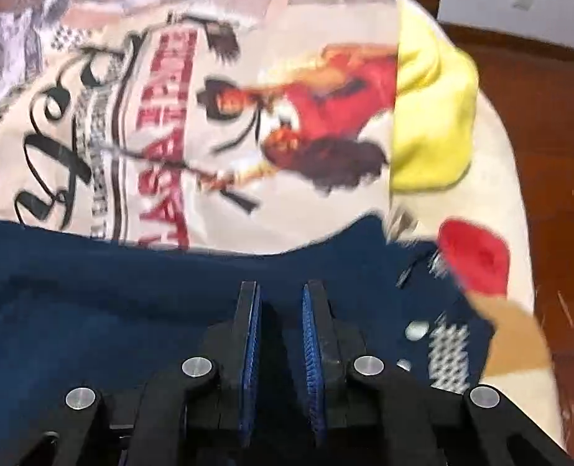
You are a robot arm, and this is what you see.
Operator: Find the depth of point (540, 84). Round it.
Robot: Approximately 118 centimetres.
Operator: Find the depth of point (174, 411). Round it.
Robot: Approximately 7 centimetres.
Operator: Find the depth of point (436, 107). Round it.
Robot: Approximately 31 centimetres.
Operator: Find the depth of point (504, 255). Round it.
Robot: Approximately 31 centimetres.
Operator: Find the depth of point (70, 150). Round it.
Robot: Approximately 26 centimetres.
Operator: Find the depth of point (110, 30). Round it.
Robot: Approximately 36 centimetres.
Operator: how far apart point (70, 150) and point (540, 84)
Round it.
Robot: Approximately 157 centimetres.
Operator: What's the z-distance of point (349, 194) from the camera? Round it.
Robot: Approximately 25 centimetres.
